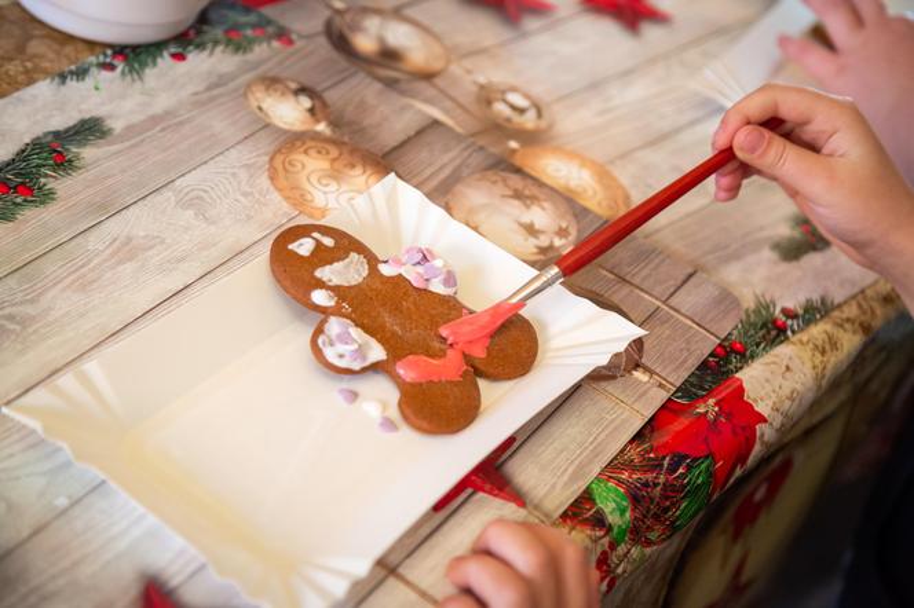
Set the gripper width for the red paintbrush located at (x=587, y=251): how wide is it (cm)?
~0.8 cm.

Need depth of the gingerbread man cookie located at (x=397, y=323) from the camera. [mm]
~531 mm.

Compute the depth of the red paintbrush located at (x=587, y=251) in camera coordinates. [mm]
~558 mm.

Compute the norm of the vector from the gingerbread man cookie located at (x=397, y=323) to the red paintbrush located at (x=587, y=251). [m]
~0.084 m.

